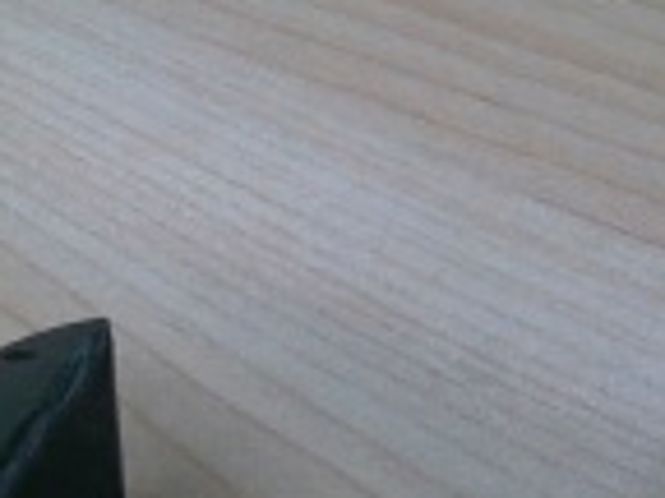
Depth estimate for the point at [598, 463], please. 10.7cm
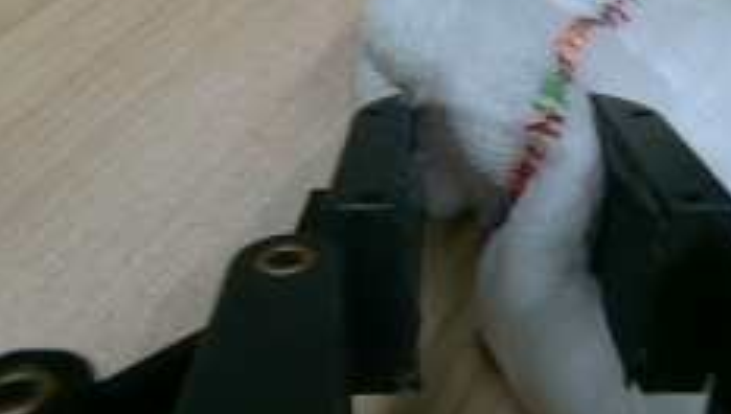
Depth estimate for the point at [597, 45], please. 10.0cm
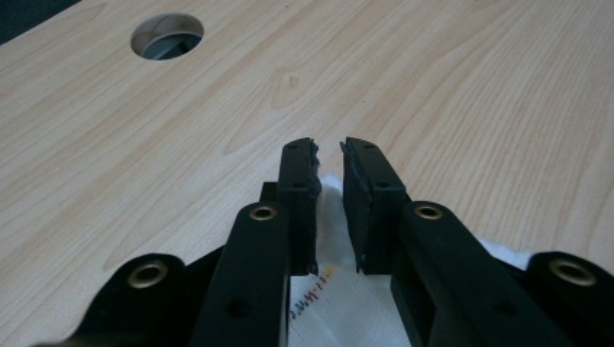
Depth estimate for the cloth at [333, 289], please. 13.3cm
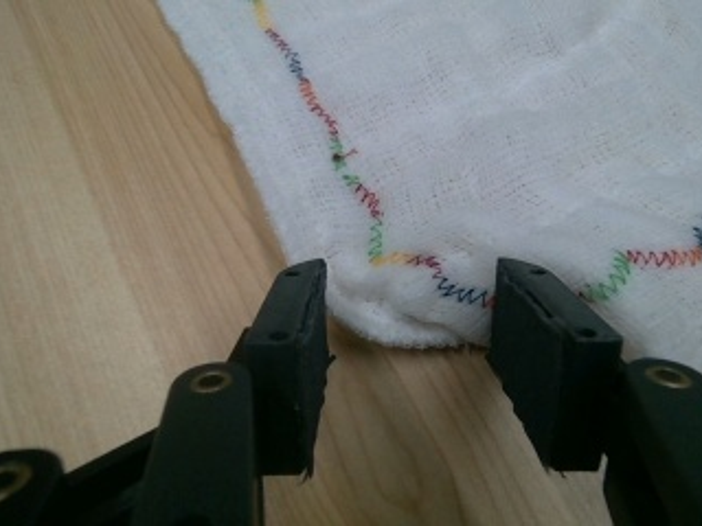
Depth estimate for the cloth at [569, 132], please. 12.4cm
